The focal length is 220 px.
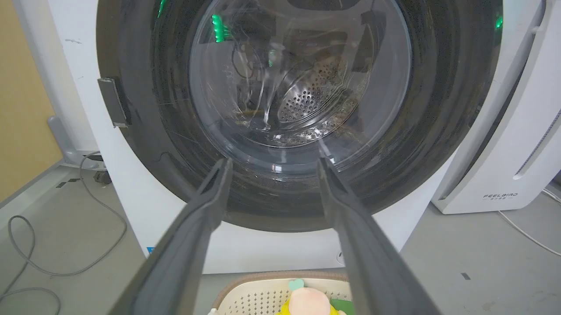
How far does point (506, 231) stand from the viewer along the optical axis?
68.7 cm

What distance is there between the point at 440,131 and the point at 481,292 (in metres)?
0.544

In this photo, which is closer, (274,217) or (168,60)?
(168,60)

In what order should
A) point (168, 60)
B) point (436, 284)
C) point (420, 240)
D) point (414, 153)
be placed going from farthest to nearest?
point (420, 240)
point (436, 284)
point (414, 153)
point (168, 60)

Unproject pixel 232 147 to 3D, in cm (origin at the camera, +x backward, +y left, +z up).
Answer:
(-36.0, 7.6, 0.8)

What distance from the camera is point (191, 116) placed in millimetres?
314

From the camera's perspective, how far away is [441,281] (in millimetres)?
547

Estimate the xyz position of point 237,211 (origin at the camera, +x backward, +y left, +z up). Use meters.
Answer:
(-0.360, 0.068, -0.100)

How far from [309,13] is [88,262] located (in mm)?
783

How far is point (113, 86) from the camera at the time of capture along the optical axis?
0.809 ft

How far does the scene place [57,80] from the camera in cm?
73.6

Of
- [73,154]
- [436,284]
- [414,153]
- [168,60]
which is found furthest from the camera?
[73,154]

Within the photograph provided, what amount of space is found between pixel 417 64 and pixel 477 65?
68mm

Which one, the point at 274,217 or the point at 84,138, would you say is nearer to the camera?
the point at 274,217

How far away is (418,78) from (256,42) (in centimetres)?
23.4

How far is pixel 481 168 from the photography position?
61.6 cm

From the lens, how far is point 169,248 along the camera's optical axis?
64mm

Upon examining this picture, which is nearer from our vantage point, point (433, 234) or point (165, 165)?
point (165, 165)

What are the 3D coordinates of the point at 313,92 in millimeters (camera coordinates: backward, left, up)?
(-352, -59, 99)

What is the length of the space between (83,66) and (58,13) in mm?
62

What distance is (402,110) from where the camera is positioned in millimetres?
325

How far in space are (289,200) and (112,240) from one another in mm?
594

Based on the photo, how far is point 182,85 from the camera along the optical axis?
0.960ft
